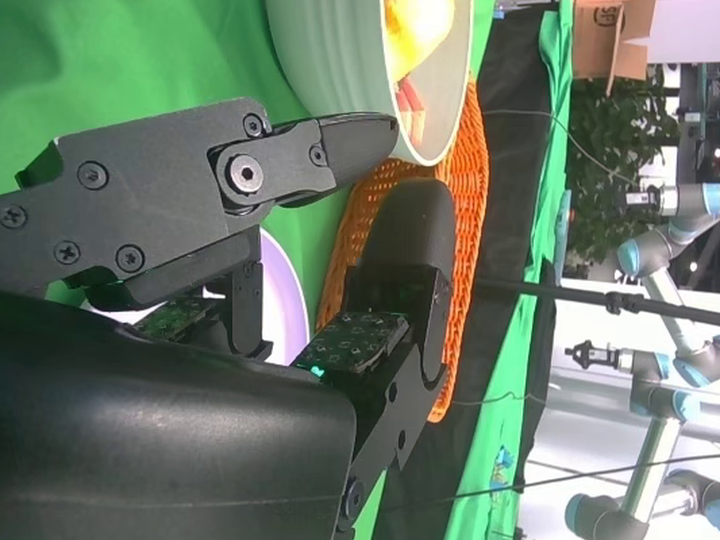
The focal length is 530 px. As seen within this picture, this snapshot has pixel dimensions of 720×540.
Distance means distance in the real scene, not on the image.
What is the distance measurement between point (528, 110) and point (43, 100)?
1.18 metres

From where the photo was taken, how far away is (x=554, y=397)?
5.818ft

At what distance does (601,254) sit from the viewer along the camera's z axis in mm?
4443

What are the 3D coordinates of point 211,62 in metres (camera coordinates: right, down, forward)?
(-0.079, -0.111, 0.281)

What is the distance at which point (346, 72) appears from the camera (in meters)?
0.28

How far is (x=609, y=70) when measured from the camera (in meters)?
2.42

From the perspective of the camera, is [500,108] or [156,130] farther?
[500,108]

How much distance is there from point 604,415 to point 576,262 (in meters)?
3.26

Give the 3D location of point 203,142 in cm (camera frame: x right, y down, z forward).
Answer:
(-3.0, -2.4, 10.1)

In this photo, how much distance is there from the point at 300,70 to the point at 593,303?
80.3 centimetres

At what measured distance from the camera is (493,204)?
1.12 metres

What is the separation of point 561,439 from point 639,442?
26.8cm

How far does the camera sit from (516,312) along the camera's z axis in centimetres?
102.0

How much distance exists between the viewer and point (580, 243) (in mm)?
4431

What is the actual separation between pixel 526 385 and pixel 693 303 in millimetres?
1235

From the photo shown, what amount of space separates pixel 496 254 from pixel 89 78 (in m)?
0.94

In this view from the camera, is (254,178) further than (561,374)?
No

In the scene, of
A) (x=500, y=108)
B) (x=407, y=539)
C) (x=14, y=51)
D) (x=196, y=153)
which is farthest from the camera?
(x=500, y=108)

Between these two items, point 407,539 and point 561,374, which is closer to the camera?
point 407,539

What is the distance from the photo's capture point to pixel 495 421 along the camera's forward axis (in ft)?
3.11

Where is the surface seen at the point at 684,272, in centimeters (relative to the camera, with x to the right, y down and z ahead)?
(412.9, 2.5, 662.3)

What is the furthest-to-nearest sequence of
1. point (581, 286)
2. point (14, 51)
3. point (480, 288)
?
point (581, 286) → point (480, 288) → point (14, 51)

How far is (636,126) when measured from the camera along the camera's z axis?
183.24 inches
